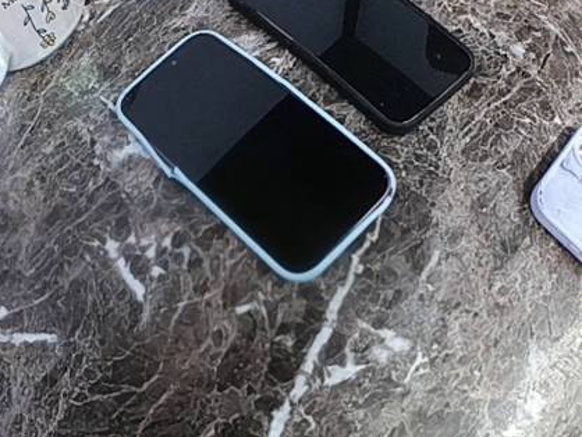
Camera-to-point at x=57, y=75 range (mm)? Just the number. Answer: 279
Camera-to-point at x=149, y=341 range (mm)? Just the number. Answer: 223
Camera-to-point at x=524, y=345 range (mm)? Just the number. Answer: 211
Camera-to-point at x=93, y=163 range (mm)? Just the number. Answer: 256
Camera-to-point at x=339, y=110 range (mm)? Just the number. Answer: 256
